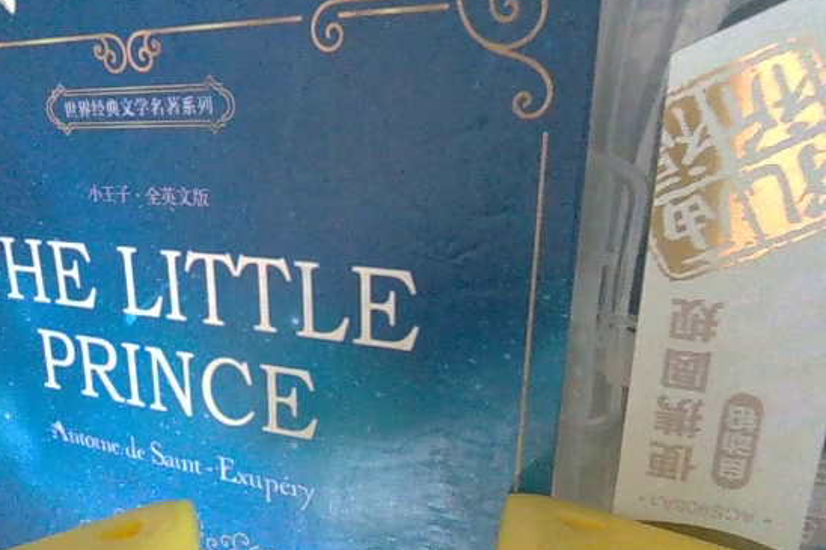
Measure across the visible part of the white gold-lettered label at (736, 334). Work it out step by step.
Real size ≈ 7.2 cm
Edges: (711, 530), (778, 7)
Size in the image = √((778 - 711)² + (530 - 7)²) = 527 px
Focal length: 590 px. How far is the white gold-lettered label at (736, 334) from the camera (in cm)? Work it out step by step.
Depth = focal length × real size / size in the image = 590 × 7.2 / 527 = 8.1 cm
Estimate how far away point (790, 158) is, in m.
0.073
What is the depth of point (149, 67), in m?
0.097
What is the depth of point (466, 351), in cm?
9.0
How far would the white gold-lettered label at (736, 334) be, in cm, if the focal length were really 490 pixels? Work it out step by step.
Depth = focal length × real size / size in the image = 490 × 7.2 / 527 = 6.7 cm
